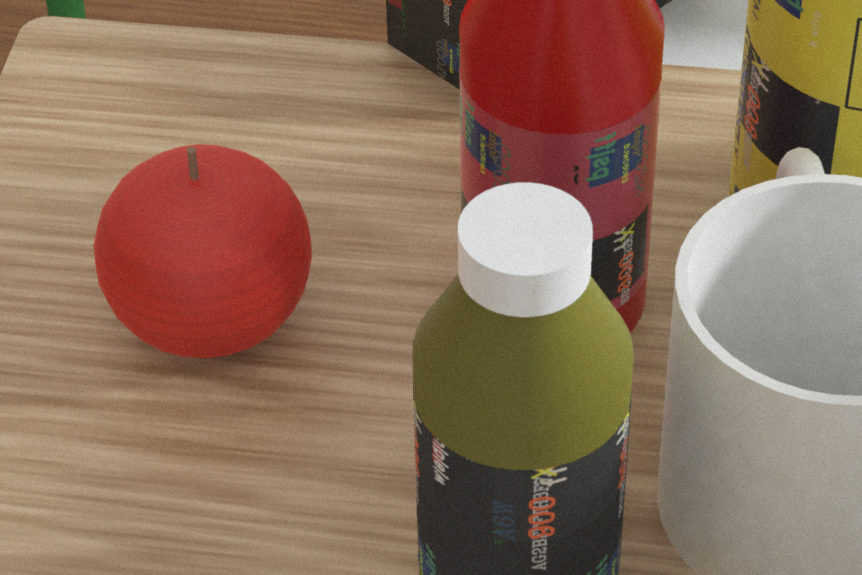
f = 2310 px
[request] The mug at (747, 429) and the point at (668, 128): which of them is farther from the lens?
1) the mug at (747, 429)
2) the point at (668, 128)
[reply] 2
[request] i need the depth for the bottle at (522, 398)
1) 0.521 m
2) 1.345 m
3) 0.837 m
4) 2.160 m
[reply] 1
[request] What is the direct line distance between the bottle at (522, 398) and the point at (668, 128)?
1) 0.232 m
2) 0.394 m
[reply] 1
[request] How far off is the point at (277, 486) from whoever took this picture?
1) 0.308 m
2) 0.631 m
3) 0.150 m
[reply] 2
